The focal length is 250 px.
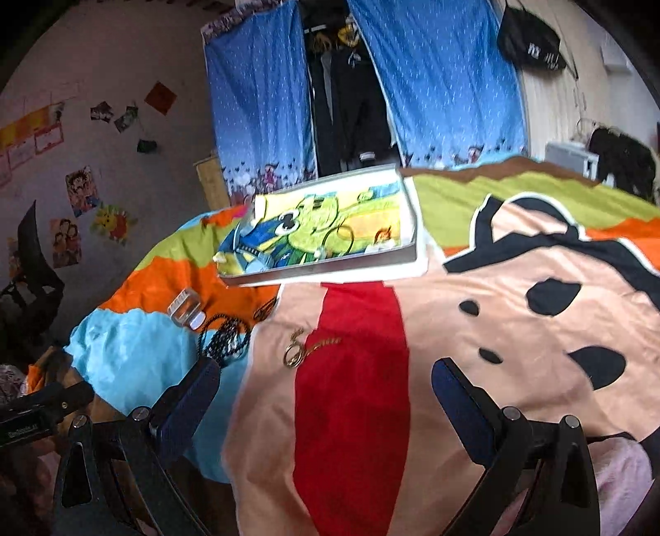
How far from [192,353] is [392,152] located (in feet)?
4.25

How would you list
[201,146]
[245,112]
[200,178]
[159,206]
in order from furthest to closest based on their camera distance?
[201,146] → [159,206] → [200,178] → [245,112]

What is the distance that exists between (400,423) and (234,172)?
1.50 metres

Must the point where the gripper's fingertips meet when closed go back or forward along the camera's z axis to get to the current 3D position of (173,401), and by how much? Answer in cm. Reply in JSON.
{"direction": "back", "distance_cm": 6.0}

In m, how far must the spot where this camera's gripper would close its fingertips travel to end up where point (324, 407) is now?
0.12

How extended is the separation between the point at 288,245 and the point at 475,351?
1.200ft

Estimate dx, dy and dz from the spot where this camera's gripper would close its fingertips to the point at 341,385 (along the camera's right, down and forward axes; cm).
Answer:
(1.4, 5.9, 10.6)

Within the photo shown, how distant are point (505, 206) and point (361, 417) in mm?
434

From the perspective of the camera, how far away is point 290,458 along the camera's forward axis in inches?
7.37

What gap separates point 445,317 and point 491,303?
0.07 m

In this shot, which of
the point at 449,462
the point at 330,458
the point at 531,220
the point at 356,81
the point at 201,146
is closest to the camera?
the point at 449,462

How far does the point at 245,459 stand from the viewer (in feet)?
0.61

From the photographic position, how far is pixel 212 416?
0.23 m

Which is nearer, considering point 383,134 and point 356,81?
point 356,81

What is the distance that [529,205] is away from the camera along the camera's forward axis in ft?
1.15

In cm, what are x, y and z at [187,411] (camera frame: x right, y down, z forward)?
(-4.9, 4.4, 7.2)

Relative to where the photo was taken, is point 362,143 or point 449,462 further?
point 362,143

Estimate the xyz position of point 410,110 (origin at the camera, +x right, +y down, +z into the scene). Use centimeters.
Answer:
(37.7, -79.0, 88.2)

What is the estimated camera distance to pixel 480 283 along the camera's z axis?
0.975ft

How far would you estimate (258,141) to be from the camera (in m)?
1.18

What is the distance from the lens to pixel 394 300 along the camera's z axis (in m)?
0.34

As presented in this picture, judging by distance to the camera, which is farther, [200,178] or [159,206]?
[159,206]

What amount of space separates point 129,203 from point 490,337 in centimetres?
245.0

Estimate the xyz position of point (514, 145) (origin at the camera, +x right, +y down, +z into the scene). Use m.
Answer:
(0.841, -0.631, 0.758)

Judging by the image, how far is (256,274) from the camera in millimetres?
422

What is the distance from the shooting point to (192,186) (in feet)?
7.36

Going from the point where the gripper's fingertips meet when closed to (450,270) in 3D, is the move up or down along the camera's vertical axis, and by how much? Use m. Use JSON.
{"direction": "up", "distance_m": 0.062}
